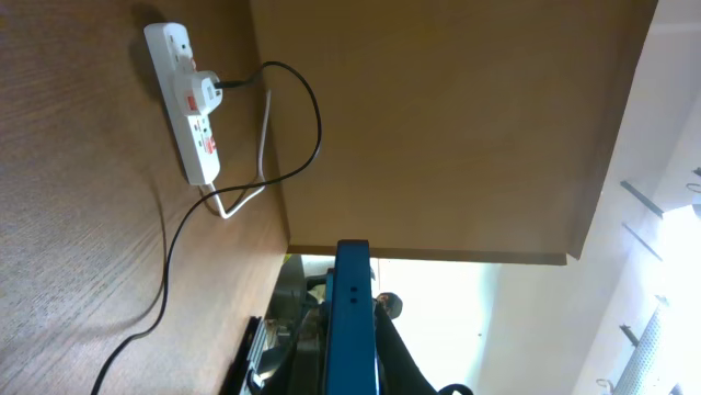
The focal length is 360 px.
**Estimate depth: point (667, 206). Answer in a sentence.**
I'd say 2.38 meters.

**What depth would a depth sensor at the camera report for point (506, 307)? Answer in a sentence.**
That's 3.19 meters.

**Depth check: is point (324, 349) in front of point (627, 199) from the camera's point of view? Answer yes or no.**
Yes.

**Distance of point (666, 160) relative to point (461, 306)? Tell me briefly.**
Close to 1.89 meters.

**Looking at this photo, what's the depth of point (461, 306)? Tell me briefly.**
Close to 3.26 meters.

**What's the depth to point (666, 160)? Answer in a sentence.**
The camera is 2.37 meters from point (666, 160).

